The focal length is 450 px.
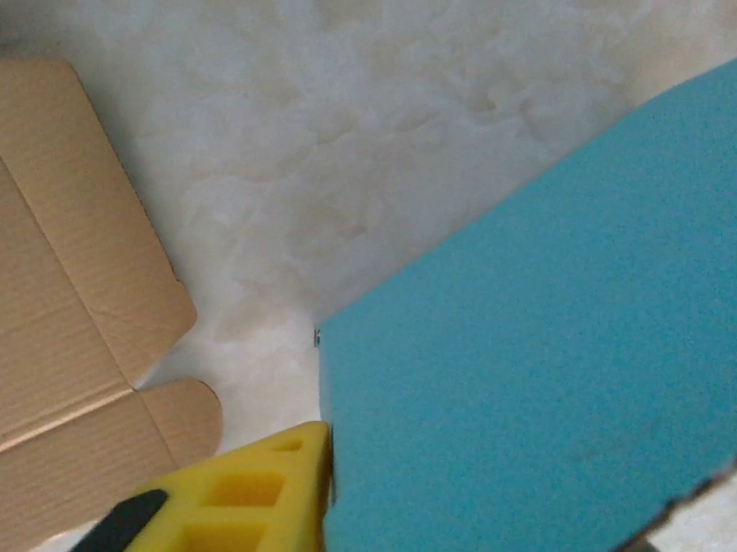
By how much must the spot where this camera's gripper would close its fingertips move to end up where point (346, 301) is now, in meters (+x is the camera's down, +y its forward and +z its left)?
(-0.024, 0.124, 0.008)

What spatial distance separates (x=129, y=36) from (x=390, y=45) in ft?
0.37

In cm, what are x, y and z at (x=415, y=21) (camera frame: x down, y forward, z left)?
(-11.9, 20.7, -2.5)

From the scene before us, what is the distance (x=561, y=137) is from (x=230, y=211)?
165mm

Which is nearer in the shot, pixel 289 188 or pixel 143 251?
pixel 143 251

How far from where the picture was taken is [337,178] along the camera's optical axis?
0.691 ft

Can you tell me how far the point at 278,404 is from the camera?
0.22 meters

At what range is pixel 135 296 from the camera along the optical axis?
194mm

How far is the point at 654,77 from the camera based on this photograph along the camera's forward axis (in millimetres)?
229

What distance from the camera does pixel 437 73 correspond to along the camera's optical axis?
21.2cm

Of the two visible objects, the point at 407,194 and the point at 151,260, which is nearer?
the point at 151,260

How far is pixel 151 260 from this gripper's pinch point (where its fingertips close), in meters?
0.14

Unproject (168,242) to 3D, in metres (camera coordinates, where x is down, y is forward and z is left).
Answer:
(-0.017, 0.202, 0.086)

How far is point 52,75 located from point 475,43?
18.0 centimetres

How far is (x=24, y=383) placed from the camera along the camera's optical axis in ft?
0.65

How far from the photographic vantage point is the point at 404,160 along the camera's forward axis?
214 millimetres

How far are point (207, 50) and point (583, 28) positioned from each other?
0.18 m

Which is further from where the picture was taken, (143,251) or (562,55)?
(562,55)

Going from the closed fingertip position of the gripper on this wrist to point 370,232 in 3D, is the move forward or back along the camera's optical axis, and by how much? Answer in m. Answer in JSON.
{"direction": "forward", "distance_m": 0.122}

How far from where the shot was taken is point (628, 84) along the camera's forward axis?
0.744 feet

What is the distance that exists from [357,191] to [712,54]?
0.20m

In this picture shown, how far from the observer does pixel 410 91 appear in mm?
211

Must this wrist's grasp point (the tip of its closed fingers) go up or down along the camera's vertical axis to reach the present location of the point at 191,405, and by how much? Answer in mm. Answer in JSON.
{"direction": "down", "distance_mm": 22}

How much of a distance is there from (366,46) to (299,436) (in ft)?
0.60

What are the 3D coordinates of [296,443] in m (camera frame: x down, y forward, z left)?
(0.029, 0.081, 0.012)
